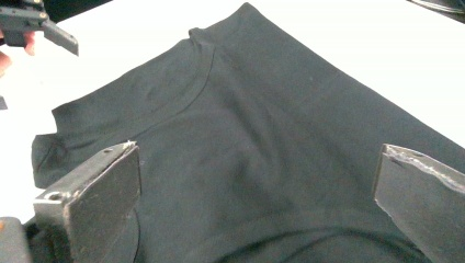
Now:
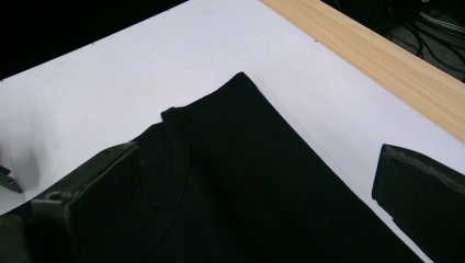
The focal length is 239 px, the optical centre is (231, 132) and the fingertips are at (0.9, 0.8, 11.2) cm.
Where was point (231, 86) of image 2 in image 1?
[240, 14]
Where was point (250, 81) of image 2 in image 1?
[256, 10]
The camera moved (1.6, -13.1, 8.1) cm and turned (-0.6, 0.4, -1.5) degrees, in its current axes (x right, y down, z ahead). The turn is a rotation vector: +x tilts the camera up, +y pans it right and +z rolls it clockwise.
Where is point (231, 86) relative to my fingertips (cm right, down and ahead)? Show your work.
Same point in image 1: (240, 14)
Lens distortion: small
Without the rotation = (240, 14) rotated by (0.6, -0.4, 1.5) degrees = (242, 11)
Shift in y = 11 − 86 = -75 px
Pixels from centre = 11 − 132 = -121 px
Depth = (focal length × move down − pixels from centre × move ahead) / shift = (239 × (-13.1) − (-121) × 8.1) / (-75) = (-3130.9 − (-980.1)) / (-75) = -2150.8 / (-75) = 28.7 cm
Right of the camera = (x − centre x) × depth / focal length = (231 − 231) × 28.7 / 239 = 0.0 cm
Down from the camera = (y − centre y) × depth / focal length = (86 − 132) × 28.7 / 239 = -5.5 cm
From the fingertips = (right, down, depth) − fingertips = (0.0, -5.5, 28.7) − (0.9, 0.8, 11.2) = (-0.9, -6.3, 17.5) cm
Between the fingers? no
